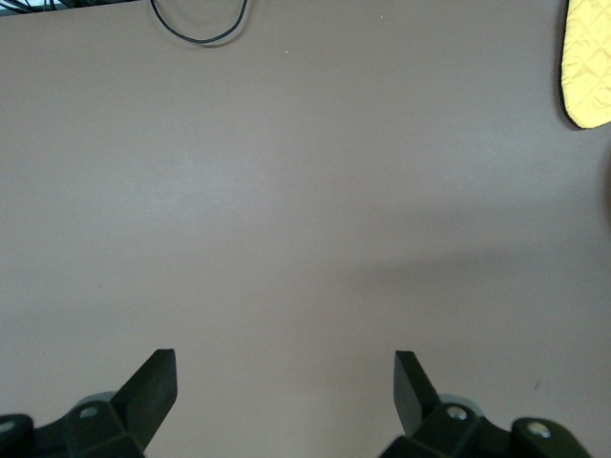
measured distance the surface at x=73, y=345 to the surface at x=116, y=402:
62.9 centimeters
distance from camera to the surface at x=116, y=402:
11.6 centimeters
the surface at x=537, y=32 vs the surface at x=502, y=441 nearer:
The surface at x=502, y=441
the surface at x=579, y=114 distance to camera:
56.2 centimeters
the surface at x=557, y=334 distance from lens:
60.8 centimeters
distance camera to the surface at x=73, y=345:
62.6 centimeters
